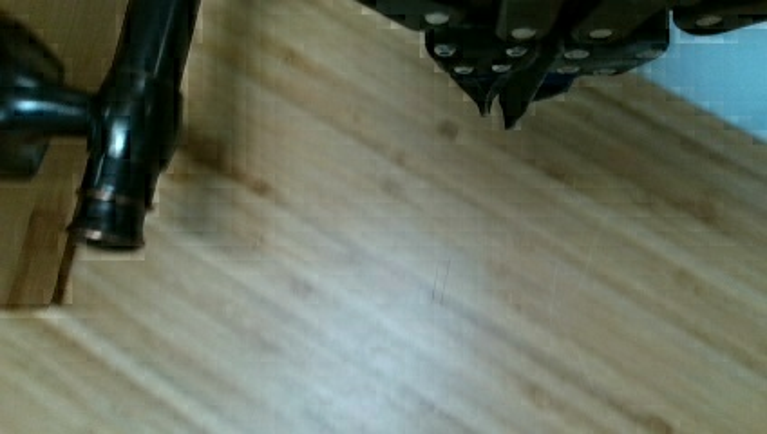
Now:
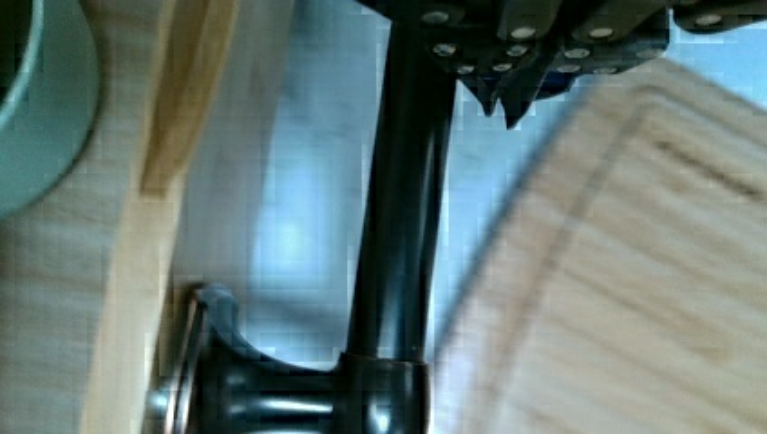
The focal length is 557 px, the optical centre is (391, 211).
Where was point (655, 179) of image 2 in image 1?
out of view
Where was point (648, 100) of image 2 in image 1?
out of view
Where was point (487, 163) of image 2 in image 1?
out of view
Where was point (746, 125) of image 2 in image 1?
out of view
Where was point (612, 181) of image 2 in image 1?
out of view
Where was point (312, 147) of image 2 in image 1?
out of view
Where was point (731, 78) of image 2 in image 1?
out of view
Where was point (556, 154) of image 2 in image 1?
out of view
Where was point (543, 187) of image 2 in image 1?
out of view
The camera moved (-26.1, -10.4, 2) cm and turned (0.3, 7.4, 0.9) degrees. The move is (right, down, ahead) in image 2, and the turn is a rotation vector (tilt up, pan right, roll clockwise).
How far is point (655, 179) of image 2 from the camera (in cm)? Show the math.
Same point in image 1: out of view, so can't triangulate
Depth by eye ≈ 23.9 cm
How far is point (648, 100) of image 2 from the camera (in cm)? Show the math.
Same point in image 1: out of view, so can't triangulate
Depth by eye ≈ 24.4 cm
